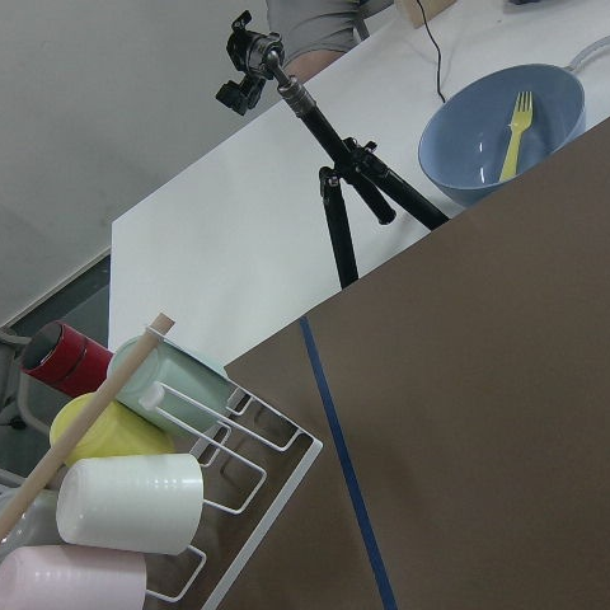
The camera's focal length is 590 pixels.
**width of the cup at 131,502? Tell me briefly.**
The cup at 131,502: about 6.5 centimetres.

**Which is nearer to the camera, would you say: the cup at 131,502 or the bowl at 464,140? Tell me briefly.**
Going with the cup.

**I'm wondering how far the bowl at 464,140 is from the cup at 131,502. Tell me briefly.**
Around 54.7 centimetres.

